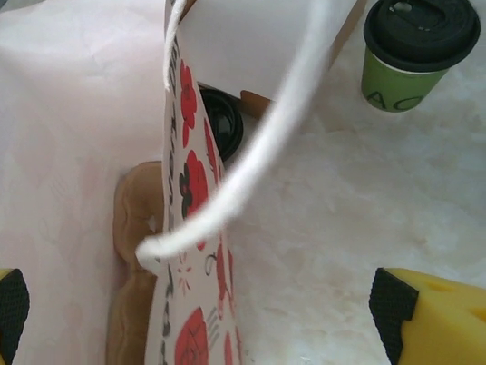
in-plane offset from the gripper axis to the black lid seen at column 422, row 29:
Right: 18.6cm, up: 3.6cm.
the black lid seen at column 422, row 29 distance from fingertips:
30.5cm.
